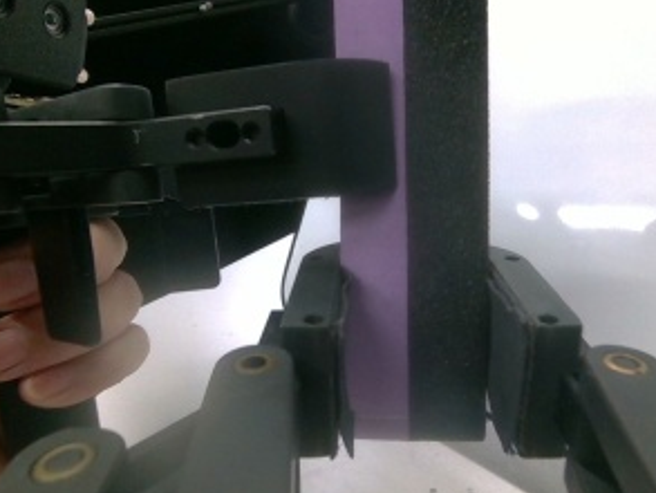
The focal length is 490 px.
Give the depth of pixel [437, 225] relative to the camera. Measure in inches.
about 3.2 inches

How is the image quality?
The image is slightly soft, with a bright, washed-out background.

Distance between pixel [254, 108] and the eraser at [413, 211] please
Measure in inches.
about 1.2 inches

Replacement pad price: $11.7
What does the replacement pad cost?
The replacement pad costs $11.7.

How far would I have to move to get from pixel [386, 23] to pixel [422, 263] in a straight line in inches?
about 1.6 inches

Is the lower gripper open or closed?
Closed around an object

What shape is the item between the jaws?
It is a long rectangular block.

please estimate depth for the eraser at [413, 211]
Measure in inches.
about 3.2 inches

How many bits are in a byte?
Eight bits

